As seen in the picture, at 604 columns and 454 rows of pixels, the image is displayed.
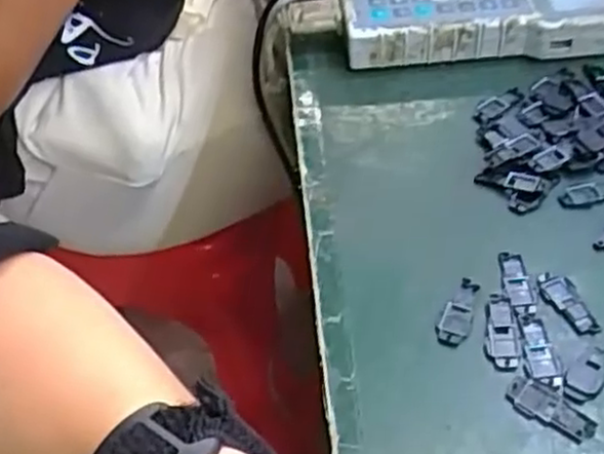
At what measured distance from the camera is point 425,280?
397 millimetres

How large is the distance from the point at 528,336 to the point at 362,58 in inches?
8.90

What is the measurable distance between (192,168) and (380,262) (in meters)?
0.356

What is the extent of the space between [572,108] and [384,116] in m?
0.115

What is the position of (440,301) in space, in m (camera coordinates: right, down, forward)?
(0.069, 0.037, 0.386)

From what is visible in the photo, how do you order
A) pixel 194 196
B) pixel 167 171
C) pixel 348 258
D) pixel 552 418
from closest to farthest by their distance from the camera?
pixel 552 418 → pixel 348 258 → pixel 167 171 → pixel 194 196

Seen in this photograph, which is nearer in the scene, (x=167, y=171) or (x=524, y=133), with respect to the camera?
(x=524, y=133)

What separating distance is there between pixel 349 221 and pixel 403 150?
66 millimetres

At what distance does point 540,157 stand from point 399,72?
0.396 ft

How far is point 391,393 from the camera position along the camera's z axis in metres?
0.358

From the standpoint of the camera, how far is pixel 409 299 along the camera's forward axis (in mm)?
390

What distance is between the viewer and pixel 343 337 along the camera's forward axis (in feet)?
1.244

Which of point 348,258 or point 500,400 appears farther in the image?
point 348,258

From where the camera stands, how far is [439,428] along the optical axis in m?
0.343

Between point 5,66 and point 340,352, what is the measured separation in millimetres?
437

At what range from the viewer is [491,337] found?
1.218 ft

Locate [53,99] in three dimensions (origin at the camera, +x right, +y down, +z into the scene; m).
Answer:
(-0.209, -0.108, 0.679)

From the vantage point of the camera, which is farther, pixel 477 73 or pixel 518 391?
pixel 477 73

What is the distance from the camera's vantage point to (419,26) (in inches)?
19.67

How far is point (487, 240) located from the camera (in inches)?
16.19

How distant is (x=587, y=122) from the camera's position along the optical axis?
456 millimetres

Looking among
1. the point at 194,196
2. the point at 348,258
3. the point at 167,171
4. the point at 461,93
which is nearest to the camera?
the point at 348,258

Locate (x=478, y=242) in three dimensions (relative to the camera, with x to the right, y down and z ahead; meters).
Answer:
(0.093, 0.008, 0.411)
